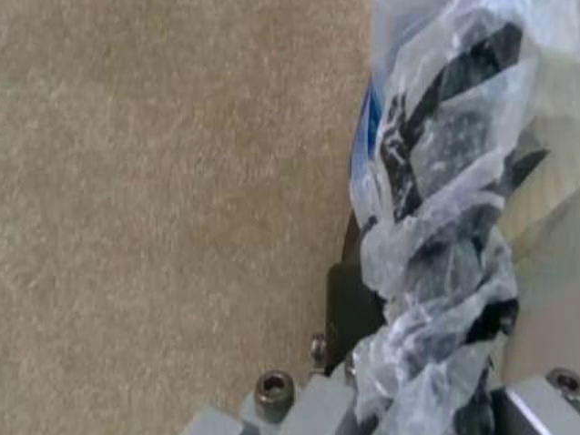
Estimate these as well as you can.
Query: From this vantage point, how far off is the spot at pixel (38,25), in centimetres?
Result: Somewhere near 39.3 cm.
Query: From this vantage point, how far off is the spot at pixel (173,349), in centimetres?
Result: Somewhere near 35.1 cm.
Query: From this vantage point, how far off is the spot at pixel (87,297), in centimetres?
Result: Somewhere near 35.4 cm.
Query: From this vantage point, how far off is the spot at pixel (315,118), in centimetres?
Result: Somewhere near 39.6 cm.
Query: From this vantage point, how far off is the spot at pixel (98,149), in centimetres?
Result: Somewhere near 37.7 cm.
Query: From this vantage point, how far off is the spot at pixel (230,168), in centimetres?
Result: Somewhere near 38.2 cm.
